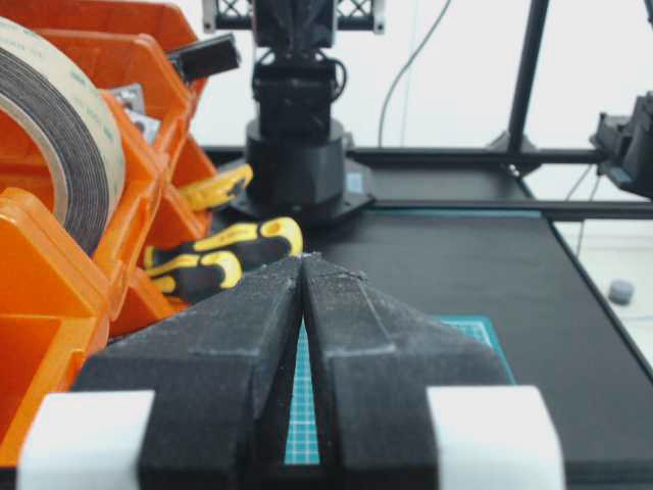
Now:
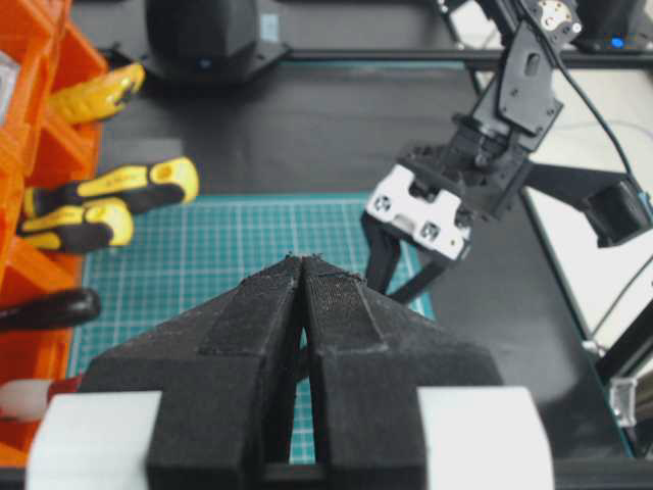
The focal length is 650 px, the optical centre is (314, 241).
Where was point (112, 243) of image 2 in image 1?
[223, 286]
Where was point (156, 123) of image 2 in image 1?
hidden
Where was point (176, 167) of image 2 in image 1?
[284, 224]
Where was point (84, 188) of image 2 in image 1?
[199, 243]
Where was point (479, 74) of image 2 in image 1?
[557, 223]
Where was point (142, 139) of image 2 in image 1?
hidden
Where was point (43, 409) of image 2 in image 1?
hidden
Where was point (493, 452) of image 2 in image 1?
on the gripper
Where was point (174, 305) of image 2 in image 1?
hidden
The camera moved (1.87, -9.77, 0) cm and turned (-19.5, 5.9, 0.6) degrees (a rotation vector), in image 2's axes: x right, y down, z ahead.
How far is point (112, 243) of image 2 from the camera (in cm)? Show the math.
Same point in image 1: (223, 286)
Lens distortion: small
With the camera's turn undone = (223, 286) rotated by (19.5, -5.9, -0.6) degrees = (148, 60)
Shift in y = 60 - 243 = -183 px
Pixels from centre = 60 - 241 = -181 px
Depth = (focal length * move down - pixels from centre * move ahead) / shift = (650 * (-9.77) - (-181) * 0) / (-183) = (-6350.5 - 0) / (-183) = -6350.5 / (-183) = 34.7 cm
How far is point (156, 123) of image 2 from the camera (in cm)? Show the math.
Same point in image 1: hidden, so can't triangulate
Depth: about 66.7 cm
